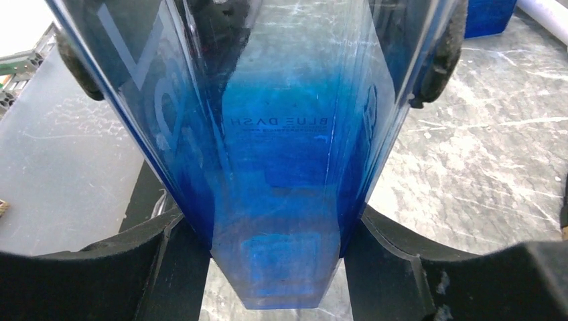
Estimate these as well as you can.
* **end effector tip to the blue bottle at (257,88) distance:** 0.092 meters
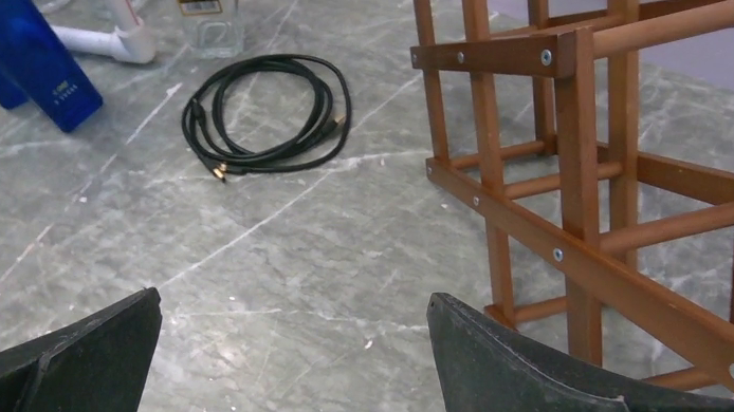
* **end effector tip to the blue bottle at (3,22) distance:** 0.432 meters
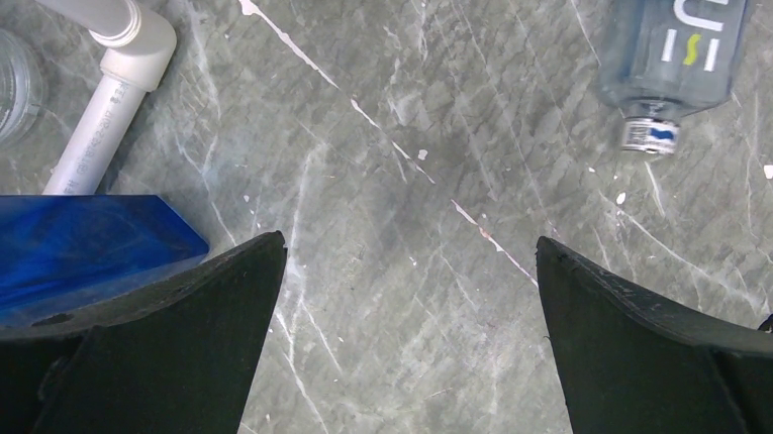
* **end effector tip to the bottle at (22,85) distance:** 0.326 meters
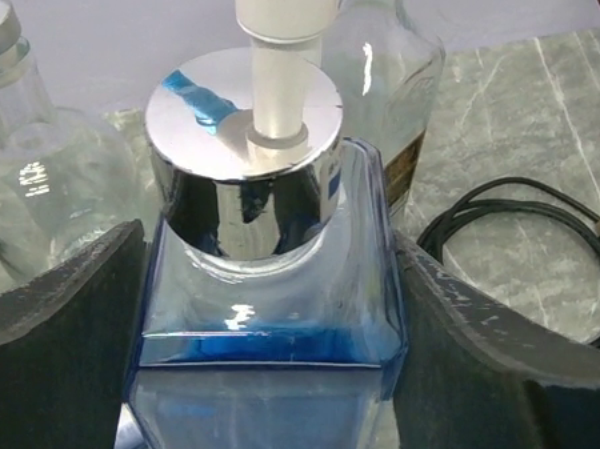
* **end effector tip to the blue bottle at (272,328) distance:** 0.038 meters
